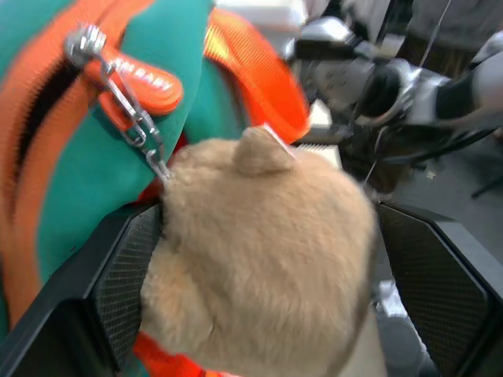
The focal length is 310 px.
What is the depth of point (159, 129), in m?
0.09
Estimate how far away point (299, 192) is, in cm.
8.5
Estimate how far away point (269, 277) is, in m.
0.08
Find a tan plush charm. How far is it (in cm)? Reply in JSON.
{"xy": [255, 290], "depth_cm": 7.7}
